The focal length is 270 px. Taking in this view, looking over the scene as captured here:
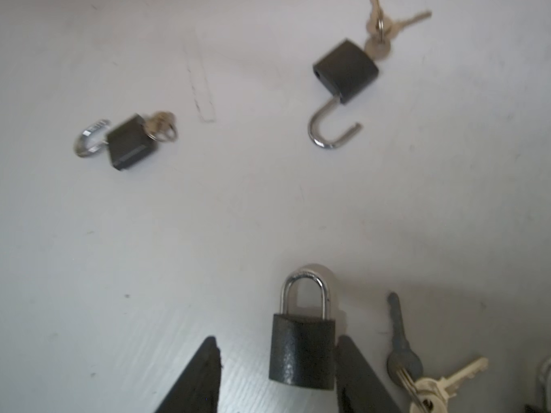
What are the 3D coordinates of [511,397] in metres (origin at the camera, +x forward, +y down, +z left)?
(0.120, 0.078, -0.103)

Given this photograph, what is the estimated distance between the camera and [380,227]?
0.15 m

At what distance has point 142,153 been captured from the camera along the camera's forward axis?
192 millimetres

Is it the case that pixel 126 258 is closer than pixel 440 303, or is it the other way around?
pixel 440 303

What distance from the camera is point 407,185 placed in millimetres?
153

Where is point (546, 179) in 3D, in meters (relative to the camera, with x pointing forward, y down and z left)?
(0.138, -0.013, -0.140)

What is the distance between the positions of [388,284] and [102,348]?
17.0cm

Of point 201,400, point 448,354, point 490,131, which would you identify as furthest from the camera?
point 490,131

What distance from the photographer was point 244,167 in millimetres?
179

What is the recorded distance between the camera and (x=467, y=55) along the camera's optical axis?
0.540ft

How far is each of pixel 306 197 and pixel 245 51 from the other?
0.394 feet

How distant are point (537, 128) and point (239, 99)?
17.9 cm

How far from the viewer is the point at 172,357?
0.16 metres

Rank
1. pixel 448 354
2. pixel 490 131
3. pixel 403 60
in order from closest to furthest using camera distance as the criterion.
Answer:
pixel 448 354
pixel 490 131
pixel 403 60

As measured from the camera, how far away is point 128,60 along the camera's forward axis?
230 millimetres

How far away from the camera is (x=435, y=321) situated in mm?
134

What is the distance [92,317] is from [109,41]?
21.7 cm

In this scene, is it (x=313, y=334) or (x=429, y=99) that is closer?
(x=313, y=334)

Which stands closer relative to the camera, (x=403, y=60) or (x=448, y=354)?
(x=448, y=354)

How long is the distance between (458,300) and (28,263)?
0.27 metres

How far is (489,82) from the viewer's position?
0.16m

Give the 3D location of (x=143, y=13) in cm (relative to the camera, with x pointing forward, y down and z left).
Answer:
(24.2, -16.4, 11.9)
